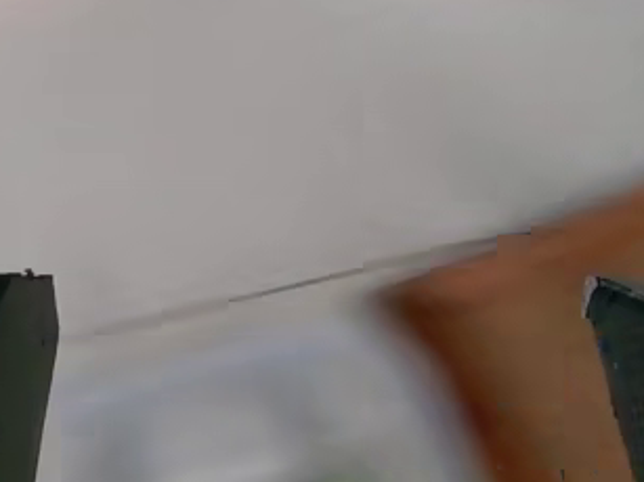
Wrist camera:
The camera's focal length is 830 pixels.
- camera depth of the point at (619, 344) (inches): 4.0
- range to the point at (49, 294) (inches): 3.9
- camera range to the point at (640, 317) (inches): 3.8
- camera depth of the point at (640, 336) (inches): 3.8
